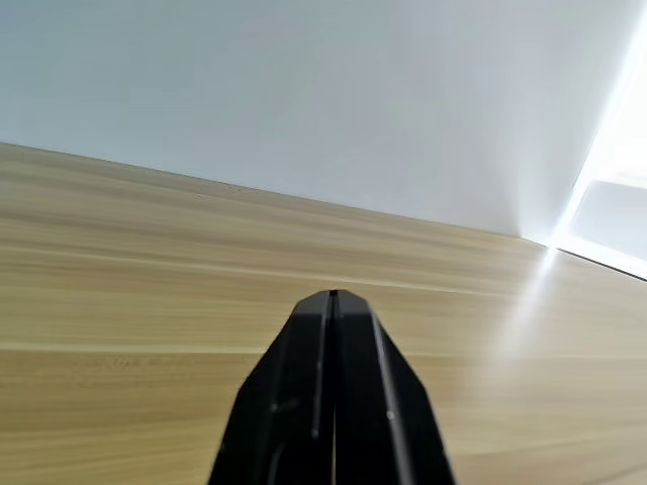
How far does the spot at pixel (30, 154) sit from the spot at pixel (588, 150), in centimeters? I get 115.9 cm.
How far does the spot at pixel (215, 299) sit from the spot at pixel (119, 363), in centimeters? I get 7.7 cm.
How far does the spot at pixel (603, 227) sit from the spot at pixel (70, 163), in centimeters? I get 115.0 cm.
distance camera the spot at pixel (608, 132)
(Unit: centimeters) The depth is 77.2 cm.
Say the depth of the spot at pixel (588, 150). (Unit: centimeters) It's 77.8 cm away.
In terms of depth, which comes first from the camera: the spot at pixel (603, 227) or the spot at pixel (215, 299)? The spot at pixel (215, 299), it seems.
